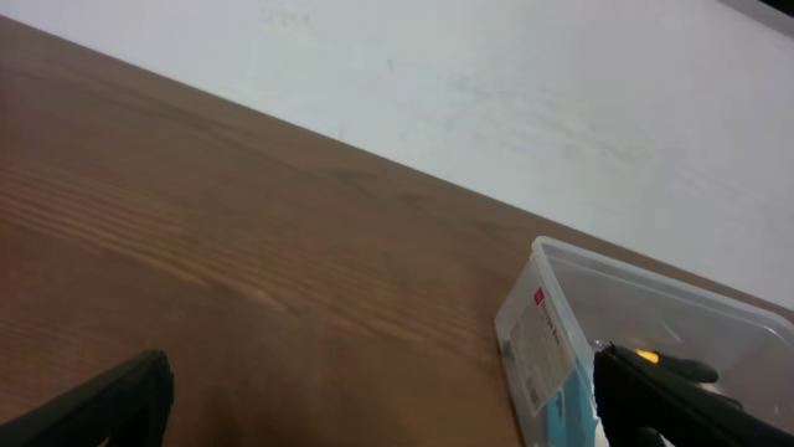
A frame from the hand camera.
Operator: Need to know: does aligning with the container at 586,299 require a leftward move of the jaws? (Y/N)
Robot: N
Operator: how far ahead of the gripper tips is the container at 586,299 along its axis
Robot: ~25.0 cm
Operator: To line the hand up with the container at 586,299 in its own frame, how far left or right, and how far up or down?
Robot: right by 18.3 cm, down by 16.7 cm
